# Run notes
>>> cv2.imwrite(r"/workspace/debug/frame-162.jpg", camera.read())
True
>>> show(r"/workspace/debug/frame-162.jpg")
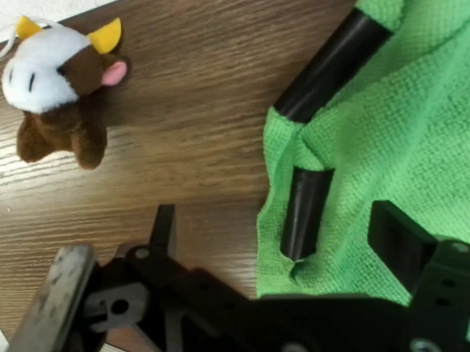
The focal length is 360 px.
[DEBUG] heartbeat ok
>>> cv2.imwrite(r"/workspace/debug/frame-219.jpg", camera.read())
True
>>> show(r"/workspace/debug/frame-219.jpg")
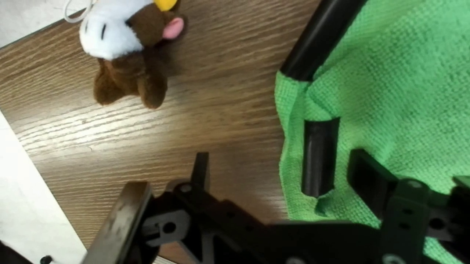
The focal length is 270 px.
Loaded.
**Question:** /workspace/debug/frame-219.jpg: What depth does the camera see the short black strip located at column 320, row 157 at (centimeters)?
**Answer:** About 15.4 cm

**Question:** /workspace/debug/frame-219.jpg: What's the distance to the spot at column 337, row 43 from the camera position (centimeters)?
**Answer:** About 13.3 cm

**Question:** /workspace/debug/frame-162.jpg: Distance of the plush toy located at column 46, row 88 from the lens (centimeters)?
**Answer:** About 14.7 cm

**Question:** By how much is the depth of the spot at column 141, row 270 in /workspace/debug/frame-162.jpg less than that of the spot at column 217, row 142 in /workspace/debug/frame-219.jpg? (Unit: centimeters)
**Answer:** 8.4 cm

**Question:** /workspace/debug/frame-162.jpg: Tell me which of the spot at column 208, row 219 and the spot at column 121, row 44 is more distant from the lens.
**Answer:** The spot at column 208, row 219

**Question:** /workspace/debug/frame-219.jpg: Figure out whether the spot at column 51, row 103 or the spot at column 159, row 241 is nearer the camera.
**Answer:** The spot at column 159, row 241

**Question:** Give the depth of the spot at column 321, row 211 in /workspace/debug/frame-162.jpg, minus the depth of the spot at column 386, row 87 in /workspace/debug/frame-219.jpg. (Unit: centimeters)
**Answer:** 4.2 cm

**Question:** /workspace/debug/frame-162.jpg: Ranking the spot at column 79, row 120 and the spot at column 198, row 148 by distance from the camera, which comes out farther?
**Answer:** The spot at column 198, row 148

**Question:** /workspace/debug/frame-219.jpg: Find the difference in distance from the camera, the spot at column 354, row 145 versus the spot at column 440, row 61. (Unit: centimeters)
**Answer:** About 2.6 cm

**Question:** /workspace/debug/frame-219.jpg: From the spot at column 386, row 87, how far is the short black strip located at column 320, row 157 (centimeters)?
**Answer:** About 5.0 cm

